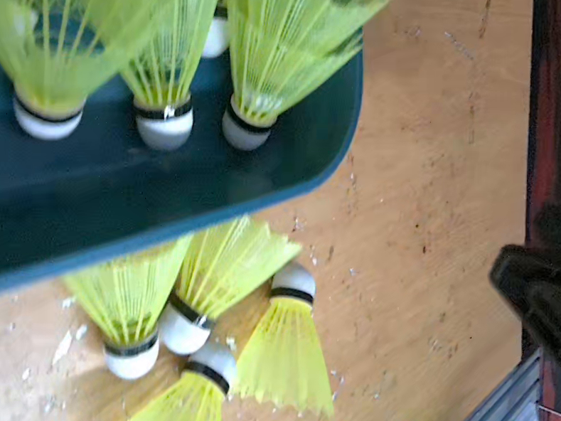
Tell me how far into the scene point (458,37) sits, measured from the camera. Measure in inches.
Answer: approx. 18.5 inches
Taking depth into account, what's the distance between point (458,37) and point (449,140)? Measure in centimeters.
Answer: approx. 9.0 centimeters
